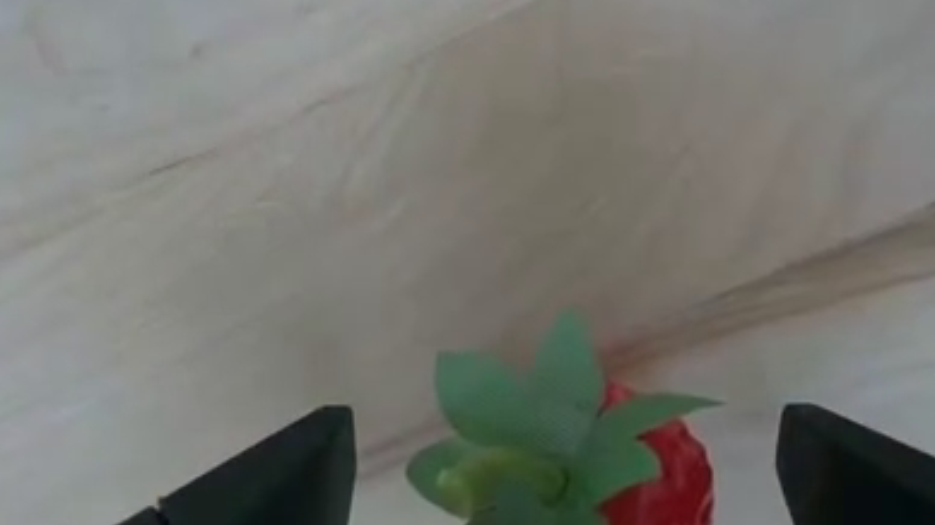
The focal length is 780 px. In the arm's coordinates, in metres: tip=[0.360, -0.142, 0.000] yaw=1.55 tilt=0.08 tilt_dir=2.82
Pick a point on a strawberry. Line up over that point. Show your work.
Strawberry: at (598, 514)
Going straight down, the gripper lands at: (575, 446)
Offset right in the picture ≈ 0.002 m
Offset up in the picture ≈ -0.003 m
Picture right, in the arm's axes = (cos(yaw), sin(yaw)) = (cos(1.55), sin(1.55)) = (0.021, 1.000)
Picture up, in the arm's axes = (-sin(yaw), cos(yaw)) = (-1.000, 0.021)
Move = offset right × picture right + offset up × picture up = 0.002 × (0.021, 1.000) + (-0.003) × (-1.000, 0.021) = (0.003, 0.002) m
Target = tip + move = (0.360, -0.142) + (0.003, 0.002) = (0.363, -0.140) m
Distance to move = √(0.003² + 0.002²) = 0.004 m
Lined up to begin with (within 0.02 m)? 0.004 < 0.02, so yes
